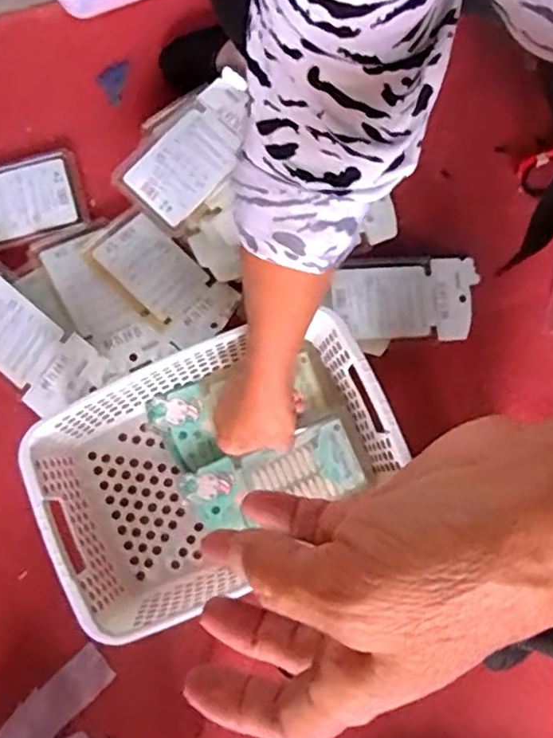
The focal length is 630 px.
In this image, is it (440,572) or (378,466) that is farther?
(378,466)

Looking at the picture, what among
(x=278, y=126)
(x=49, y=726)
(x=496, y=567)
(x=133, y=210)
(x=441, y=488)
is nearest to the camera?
(x=496, y=567)

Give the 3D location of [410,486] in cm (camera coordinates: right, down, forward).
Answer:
(3.6, 3.1, 16.7)

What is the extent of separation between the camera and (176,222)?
600mm

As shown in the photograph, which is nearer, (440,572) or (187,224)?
(440,572)

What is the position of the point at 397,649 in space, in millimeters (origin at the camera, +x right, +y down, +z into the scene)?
(29, 66, 150)

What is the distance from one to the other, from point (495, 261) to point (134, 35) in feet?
1.498

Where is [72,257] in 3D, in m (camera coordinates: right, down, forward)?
(-0.205, -0.113, 0.627)

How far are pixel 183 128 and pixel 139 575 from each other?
430mm

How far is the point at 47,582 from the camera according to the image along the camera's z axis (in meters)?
0.596

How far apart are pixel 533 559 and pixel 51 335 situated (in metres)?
0.544

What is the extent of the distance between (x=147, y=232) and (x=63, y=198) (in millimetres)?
98

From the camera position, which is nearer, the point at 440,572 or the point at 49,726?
the point at 440,572

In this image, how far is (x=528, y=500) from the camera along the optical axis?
14.7 cm

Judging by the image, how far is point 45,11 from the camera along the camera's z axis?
0.672m

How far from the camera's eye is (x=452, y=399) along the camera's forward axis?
0.645 metres

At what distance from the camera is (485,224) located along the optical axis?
2.176ft

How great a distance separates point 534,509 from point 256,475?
457mm

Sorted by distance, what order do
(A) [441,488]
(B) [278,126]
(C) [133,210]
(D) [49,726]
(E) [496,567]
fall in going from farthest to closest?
1. (C) [133,210]
2. (D) [49,726]
3. (B) [278,126]
4. (A) [441,488]
5. (E) [496,567]

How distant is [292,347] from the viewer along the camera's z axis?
1.423 feet

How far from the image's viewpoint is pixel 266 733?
0.199 meters

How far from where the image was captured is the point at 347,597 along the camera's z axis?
0.150 m

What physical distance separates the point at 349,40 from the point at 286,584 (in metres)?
0.212
